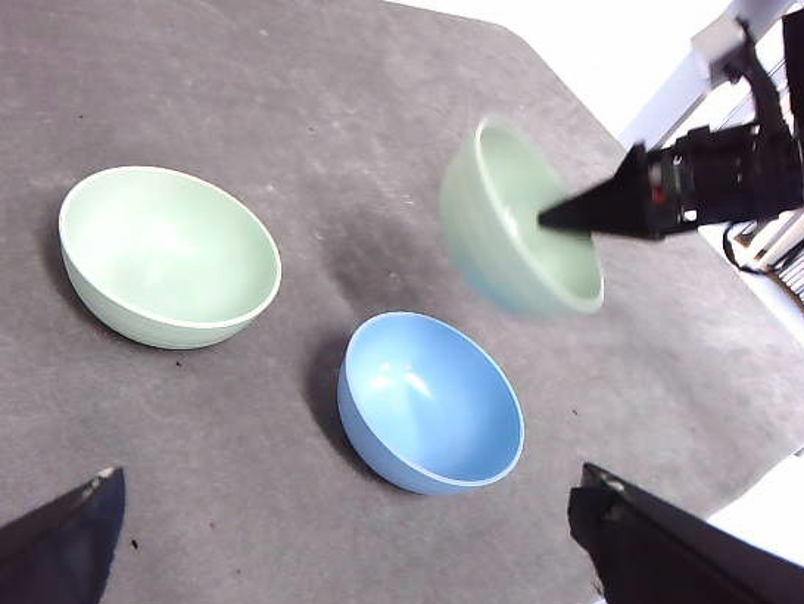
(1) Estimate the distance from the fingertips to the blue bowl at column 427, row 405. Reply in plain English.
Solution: The separation between the fingertips and the blue bowl at column 427, row 405 measures 37.4 cm.
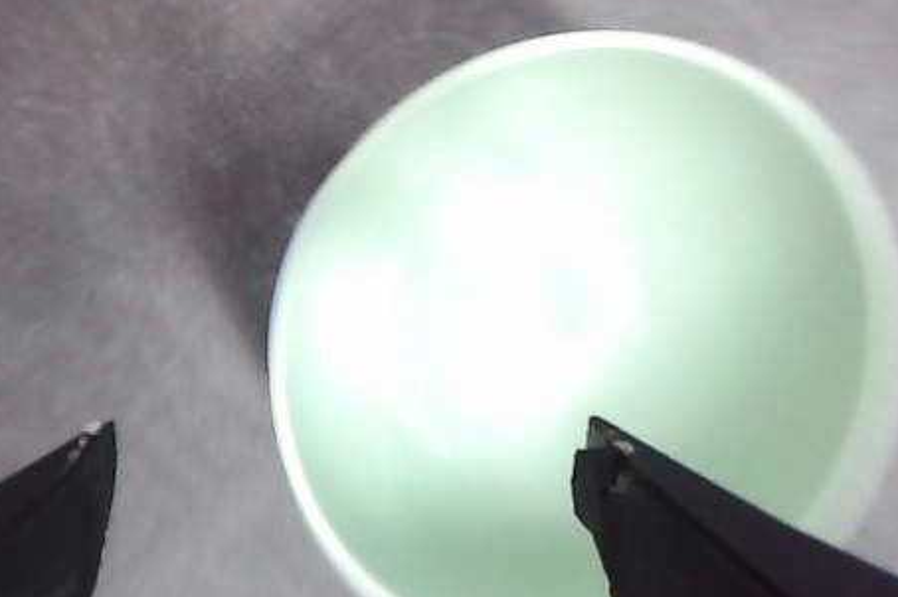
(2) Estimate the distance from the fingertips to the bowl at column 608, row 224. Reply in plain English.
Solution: The separation between the fingertips and the bowl at column 608, row 224 measures 15.7 cm.
